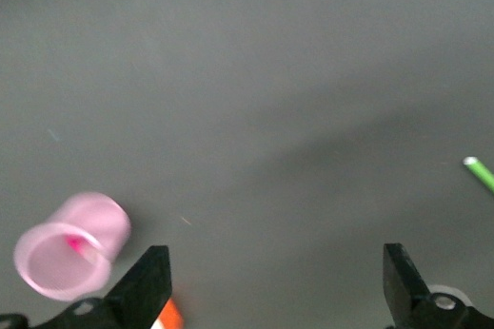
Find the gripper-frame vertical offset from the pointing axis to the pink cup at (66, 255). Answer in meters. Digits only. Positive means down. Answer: 0.130
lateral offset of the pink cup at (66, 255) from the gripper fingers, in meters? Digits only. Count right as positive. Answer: -0.296
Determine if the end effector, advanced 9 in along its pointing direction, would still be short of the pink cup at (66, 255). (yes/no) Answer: Yes
